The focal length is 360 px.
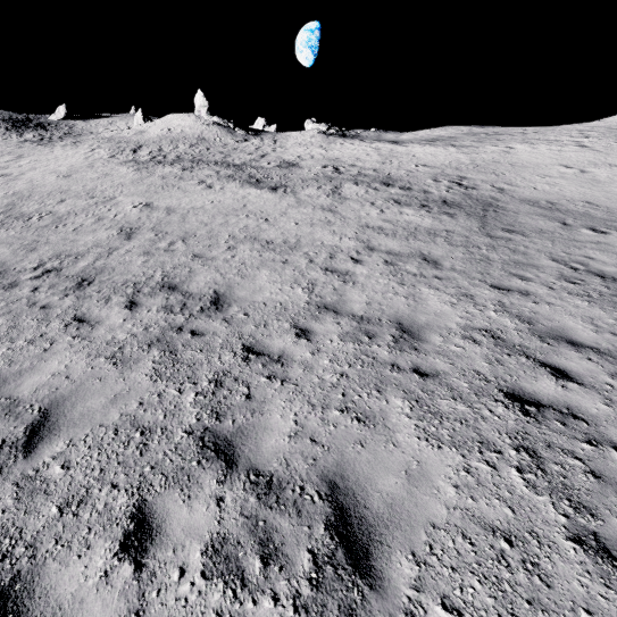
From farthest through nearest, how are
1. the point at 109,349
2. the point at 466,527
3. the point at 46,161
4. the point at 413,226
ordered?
the point at 46,161 > the point at 413,226 > the point at 109,349 > the point at 466,527

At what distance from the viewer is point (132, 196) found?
18807mm

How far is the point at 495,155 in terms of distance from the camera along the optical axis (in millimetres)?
25948

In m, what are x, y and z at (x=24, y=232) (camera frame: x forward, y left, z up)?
(14.30, 11.02, 2.93)

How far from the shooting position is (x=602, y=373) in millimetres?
5337

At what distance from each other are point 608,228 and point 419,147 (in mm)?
21658

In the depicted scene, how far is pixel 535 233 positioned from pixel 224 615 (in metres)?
13.1

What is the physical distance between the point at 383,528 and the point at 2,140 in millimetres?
61709

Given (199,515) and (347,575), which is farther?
(199,515)

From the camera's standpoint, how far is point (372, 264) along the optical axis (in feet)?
32.7

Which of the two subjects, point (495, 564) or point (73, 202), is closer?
point (495, 564)

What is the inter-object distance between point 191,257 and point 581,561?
34.6ft

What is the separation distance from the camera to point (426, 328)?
6761 mm

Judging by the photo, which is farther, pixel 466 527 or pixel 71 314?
pixel 71 314

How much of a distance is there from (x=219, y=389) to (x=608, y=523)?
181 inches

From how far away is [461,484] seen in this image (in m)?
3.65

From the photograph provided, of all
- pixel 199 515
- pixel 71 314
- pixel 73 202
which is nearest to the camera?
pixel 199 515

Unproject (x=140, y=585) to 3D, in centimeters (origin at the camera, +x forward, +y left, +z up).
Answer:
(290, 139, -229)

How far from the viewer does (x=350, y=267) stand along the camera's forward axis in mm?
9793

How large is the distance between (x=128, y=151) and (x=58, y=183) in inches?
543

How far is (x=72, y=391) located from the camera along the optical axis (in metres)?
5.35

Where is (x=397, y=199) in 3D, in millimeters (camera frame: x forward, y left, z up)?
(16278, -3926, 4788)

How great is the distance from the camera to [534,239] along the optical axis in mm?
11431
